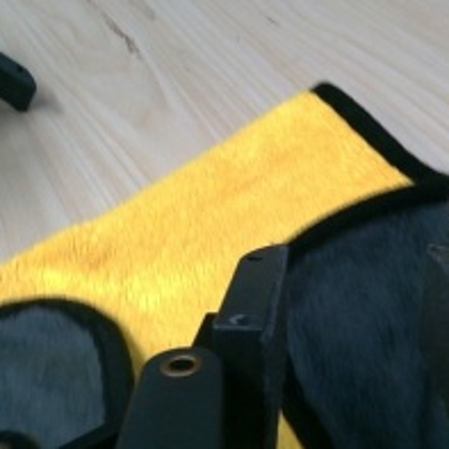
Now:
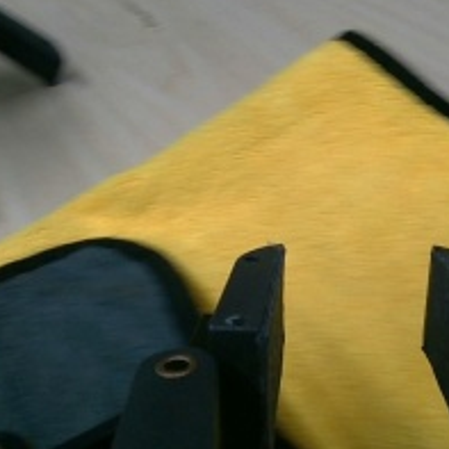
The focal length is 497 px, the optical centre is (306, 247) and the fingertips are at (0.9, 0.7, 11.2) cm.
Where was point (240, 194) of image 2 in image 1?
[199, 254]
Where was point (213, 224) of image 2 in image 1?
[168, 286]
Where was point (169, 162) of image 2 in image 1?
[129, 217]
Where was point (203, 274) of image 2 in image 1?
[153, 344]
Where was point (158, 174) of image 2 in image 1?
[116, 229]
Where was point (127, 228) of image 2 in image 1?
[79, 286]
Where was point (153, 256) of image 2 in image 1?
[102, 323]
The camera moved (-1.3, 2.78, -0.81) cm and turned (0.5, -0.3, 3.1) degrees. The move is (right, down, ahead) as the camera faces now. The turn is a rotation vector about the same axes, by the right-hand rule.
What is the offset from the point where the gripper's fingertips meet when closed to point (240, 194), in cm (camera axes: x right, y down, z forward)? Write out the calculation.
Same point in image 1: (199, 254)
Lens distortion: small
Corrected for the turn = (199, 254) rotated by (-0.5, 0.3, -3.1) degrees = (202, 264)
Disparity in y = 264 - 194 = 70 px
Pixels from centre = 264 - 247 = 17 px
Depth = (focal length * move down - pixels from centre * move ahead) / disparity = (497 * 2.78 - 17 * (-0.81)) / 70 = (1381.66 - (-13.77)) / 70 = 1395.43 / 70 = 19.9 cm
Right of the camera = (x - centre x) * depth / focal length = (240 - 306) * 19.9 / 497 = -2.6 cm
Down from the camera = (y - centre y) * depth / focal length = (194 - 247) * 19.9 / 497 = -2.1 cm
Offset = (right, down, depth) - fingertips = (-2.6, -2.1, 19.9) - (0.9, 0.7, 11.2) = (-3.5, -2.8, 8.7) cm
Would closing now pinch that exact spot? no
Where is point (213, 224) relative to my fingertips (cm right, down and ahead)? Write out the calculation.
Same point in image 1: (168, 286)
Lens distortion: small
Corrected for the turn = (168, 286) rotated by (-0.5, 0.3, -3.1) degrees = (173, 298)
Disparity in y = 298 - 224 = 74 px
Pixels from centre = 298 - 247 = 51 px
Depth = (focal length * move down - pixels from centre * move ahead) / disparity = (497 * 2.78 - 51 * (-0.81)) / 74 = (1381.66 - (-41.31)) / 74 = 1422.97 / 74 = 19.2 cm
Right of the camera = (x - centre x) * depth / focal length = (213 - 306) * 19.2 / 497 = -3.6 cm
Down from the camera = (y - centre y) * depth / focal length = (224 - 247) * 19.2 / 497 = -0.9 cm
Offset = (right, down, depth) - fingertips = (-3.6, -0.9, 19.2) - (0.9, 0.7, 11.2) = (-4.5, -1.6, 8.0) cm
Would closing now pinch that exact spot? no
